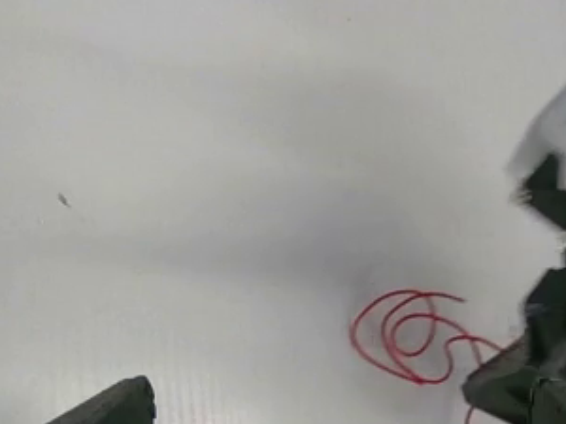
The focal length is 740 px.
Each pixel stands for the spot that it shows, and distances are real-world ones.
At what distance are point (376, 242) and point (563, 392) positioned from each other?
0.816 feet

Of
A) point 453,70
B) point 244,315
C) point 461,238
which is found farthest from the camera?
point 453,70

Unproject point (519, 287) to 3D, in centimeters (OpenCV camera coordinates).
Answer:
(13.2, 4.2, 40.0)

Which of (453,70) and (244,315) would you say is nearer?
(244,315)

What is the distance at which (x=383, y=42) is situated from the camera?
1.350ft

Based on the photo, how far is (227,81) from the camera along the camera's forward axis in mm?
368

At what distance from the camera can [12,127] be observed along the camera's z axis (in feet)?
1.06

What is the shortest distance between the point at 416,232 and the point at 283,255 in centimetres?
7.6

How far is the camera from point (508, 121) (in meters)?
0.43

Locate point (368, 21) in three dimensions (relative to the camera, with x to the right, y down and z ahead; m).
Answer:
(0.047, -0.101, 0.412)

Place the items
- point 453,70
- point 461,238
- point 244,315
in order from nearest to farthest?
1. point 244,315
2. point 461,238
3. point 453,70

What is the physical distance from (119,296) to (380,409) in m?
0.13

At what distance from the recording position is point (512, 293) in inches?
15.63

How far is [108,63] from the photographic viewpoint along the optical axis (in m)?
0.35

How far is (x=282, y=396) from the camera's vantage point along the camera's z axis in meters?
0.33

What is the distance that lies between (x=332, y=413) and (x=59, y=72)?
0.19 metres

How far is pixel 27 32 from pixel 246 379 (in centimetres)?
17.7

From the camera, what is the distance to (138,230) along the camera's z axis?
1.084 ft

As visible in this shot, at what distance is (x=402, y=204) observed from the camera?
386 millimetres

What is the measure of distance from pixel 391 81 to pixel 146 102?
134 millimetres

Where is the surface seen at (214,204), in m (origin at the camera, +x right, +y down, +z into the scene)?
(-0.031, -0.002, 0.347)
